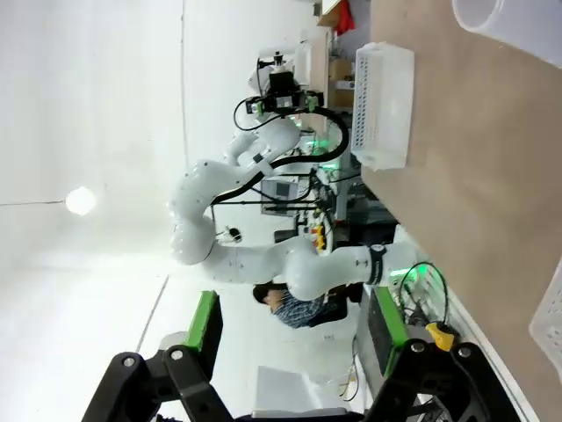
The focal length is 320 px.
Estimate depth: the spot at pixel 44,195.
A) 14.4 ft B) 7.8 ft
A)
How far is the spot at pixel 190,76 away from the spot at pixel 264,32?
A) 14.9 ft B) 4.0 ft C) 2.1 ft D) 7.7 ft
B)
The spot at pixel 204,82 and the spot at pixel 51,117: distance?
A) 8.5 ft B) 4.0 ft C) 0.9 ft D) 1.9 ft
A)
